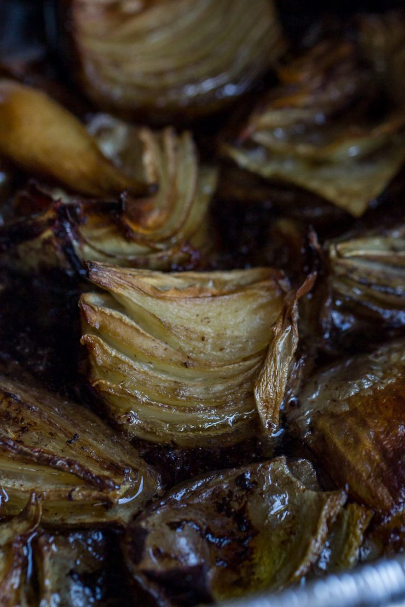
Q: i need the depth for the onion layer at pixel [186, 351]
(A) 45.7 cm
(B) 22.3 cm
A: B
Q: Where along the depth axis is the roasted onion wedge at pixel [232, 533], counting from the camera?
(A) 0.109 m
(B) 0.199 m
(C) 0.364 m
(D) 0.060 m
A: B
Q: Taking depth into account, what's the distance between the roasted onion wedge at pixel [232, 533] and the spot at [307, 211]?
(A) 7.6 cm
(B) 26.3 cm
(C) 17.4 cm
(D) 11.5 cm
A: D
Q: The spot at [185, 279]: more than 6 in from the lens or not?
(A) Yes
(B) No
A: A
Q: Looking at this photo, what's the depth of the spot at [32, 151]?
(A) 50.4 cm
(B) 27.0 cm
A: B
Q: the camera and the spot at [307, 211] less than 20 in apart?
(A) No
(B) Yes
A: B
